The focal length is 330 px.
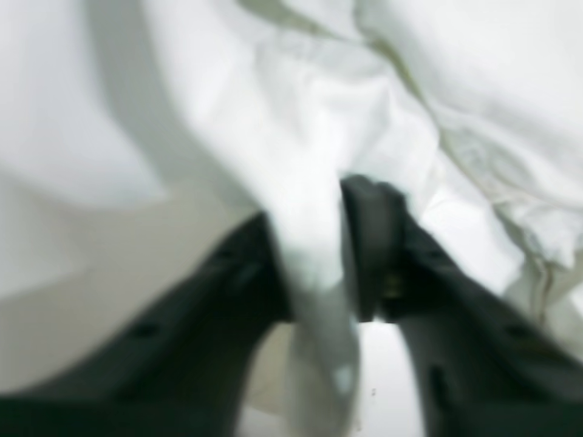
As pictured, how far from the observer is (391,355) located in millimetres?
113

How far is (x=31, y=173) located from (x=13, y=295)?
3.5cm

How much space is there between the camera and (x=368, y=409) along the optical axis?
11.5 centimetres

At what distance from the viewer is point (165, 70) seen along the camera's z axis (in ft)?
0.342

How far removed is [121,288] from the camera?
104mm

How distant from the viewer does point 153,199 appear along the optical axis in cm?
10.5

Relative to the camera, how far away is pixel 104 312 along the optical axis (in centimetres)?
10.4

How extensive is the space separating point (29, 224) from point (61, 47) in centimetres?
5.1

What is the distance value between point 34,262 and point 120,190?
0.099 feet

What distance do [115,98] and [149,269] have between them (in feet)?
0.168

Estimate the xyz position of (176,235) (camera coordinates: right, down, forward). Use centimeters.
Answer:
(-3.4, 0.5, 10.5)

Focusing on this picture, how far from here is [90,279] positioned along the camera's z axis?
10.4cm

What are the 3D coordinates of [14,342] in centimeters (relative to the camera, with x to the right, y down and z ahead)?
(-7.7, 3.5, 10.3)

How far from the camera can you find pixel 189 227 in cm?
10.4

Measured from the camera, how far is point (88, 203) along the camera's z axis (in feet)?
0.337

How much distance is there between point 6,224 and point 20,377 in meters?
0.044

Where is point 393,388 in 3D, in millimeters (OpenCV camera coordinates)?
(37, 62, 115)

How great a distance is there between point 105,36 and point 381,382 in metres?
0.141
